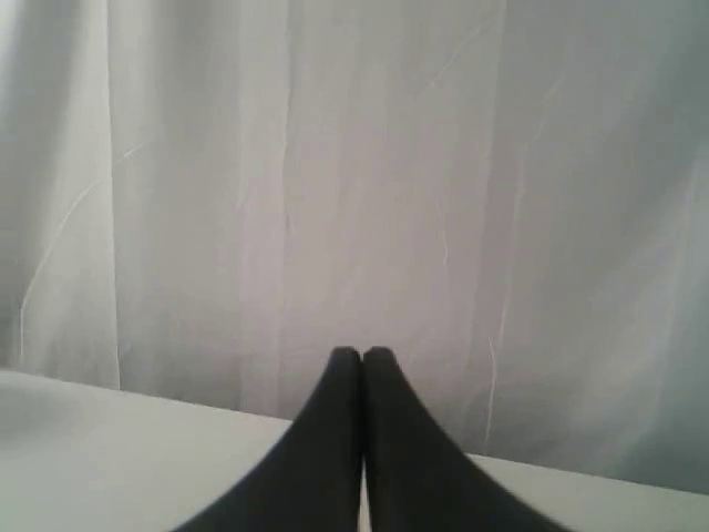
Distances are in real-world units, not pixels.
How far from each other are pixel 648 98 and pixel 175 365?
0.745 meters

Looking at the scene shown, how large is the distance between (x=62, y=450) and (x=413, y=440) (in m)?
0.676

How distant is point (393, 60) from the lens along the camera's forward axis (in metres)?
0.698

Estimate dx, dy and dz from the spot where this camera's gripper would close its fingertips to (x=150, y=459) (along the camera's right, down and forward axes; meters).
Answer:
(-0.233, 0.217, 0.509)

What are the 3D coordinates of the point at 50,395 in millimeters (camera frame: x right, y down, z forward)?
(-402, 204, 732)

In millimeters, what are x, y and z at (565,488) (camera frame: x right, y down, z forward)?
(258, 300, 670)

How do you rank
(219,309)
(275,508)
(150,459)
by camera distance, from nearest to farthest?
1. (275,508)
2. (150,459)
3. (219,309)

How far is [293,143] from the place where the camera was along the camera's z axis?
0.739 metres

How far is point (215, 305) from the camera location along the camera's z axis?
80.7cm

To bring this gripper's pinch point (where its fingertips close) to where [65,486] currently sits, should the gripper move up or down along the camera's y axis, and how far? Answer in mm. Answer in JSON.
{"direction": "down", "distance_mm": 222}

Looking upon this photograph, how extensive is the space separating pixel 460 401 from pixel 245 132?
0.482 metres

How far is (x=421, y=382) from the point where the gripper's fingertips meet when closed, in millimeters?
690

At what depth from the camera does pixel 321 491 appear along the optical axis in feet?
0.219

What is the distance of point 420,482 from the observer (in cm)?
6.9

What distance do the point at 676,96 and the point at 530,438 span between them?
1.588 ft

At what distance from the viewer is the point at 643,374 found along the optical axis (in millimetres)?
732

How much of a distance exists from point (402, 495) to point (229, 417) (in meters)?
0.714

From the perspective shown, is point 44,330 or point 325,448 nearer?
point 325,448

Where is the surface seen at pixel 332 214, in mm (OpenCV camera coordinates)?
(-28, -37, 751)

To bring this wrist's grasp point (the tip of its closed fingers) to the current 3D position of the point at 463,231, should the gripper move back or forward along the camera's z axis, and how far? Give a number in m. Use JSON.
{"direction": "forward", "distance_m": 0.608}

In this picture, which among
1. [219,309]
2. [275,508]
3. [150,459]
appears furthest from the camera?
[219,309]

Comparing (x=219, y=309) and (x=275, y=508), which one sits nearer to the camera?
(x=275, y=508)

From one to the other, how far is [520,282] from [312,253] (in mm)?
285

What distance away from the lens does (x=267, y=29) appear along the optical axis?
0.715m

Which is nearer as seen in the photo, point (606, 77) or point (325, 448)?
point (325, 448)

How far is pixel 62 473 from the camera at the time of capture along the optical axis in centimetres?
59.0

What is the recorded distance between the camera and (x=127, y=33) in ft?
2.446
